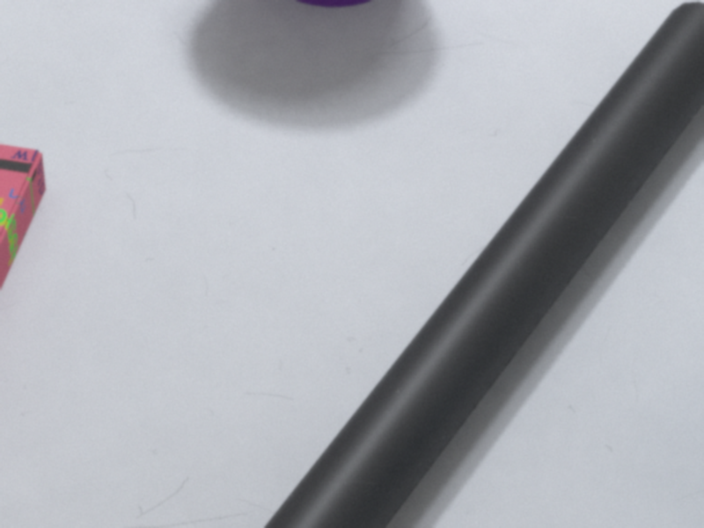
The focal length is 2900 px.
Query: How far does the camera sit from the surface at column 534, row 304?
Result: about 80.2 centimeters
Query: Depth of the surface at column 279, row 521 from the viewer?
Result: about 73.9 centimeters
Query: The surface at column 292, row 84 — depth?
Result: about 89.7 centimeters
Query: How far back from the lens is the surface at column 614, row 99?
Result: about 85.5 centimeters
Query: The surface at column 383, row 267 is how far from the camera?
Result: about 83.9 centimeters
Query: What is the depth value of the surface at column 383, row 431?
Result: about 75.8 centimeters
